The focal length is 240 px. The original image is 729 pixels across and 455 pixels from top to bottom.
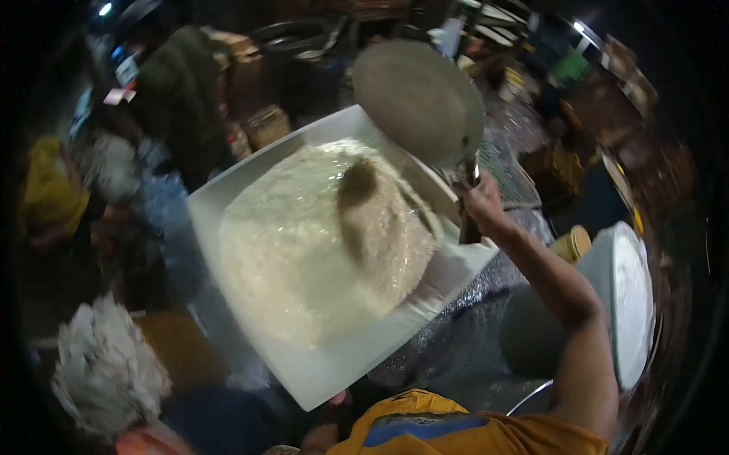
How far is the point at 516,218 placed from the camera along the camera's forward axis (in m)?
1.932

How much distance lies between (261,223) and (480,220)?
0.457 m

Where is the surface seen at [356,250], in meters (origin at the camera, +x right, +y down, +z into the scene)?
(-0.024, 0.041, 0.515)

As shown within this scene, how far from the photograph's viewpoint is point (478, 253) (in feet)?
1.629

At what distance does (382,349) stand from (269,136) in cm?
161.6

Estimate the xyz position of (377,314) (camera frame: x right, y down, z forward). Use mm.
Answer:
(21, 175, 472)

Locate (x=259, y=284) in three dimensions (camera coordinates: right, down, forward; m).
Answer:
(-0.235, 0.114, 0.459)

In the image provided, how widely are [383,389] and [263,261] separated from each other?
1.139 m

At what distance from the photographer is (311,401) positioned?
34.0cm

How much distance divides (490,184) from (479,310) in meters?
1.449

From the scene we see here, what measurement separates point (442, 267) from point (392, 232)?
14.3cm

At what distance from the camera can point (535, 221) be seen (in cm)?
193.1

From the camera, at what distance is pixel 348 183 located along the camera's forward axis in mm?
555

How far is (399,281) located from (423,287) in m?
0.055

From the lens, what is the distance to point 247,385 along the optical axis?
3.549 ft

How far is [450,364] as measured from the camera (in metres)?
1.300

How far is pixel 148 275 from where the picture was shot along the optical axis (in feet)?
3.974

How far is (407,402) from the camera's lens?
1.267ft
